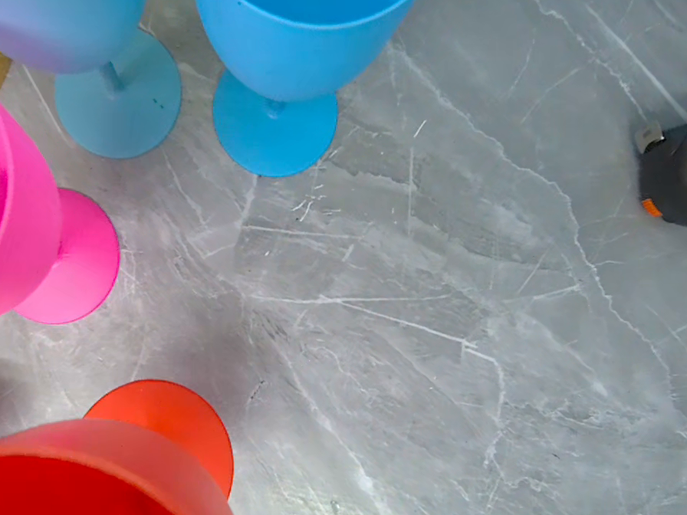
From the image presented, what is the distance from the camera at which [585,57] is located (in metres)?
0.364

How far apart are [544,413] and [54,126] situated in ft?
1.104

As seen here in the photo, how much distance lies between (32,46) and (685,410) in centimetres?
39.4

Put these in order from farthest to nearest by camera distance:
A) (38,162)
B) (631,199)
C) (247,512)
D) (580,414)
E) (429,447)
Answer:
(631,199)
(580,414)
(429,447)
(247,512)
(38,162)

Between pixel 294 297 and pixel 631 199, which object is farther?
pixel 631 199

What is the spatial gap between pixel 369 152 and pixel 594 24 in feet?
0.529

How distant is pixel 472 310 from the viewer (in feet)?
1.083

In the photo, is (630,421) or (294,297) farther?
(630,421)

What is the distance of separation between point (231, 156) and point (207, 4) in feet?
0.472

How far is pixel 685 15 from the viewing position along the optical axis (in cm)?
38.1

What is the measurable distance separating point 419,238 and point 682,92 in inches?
7.38

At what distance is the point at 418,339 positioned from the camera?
32.1cm

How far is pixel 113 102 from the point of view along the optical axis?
297 mm

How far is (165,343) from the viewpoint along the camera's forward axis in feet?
0.949

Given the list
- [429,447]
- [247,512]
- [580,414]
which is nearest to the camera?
[247,512]

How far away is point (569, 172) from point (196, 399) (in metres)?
0.261

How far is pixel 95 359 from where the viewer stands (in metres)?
0.279

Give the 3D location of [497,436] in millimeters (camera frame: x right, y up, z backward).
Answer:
(89, -103, -324)

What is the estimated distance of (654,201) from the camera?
0.348 metres

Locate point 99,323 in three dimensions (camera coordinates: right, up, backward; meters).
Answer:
(-0.145, -0.036, -0.282)

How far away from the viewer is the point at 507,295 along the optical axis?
1.102 ft

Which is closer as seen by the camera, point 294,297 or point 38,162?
point 38,162

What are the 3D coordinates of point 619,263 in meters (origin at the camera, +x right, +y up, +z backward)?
(0.164, -0.006, -0.353)
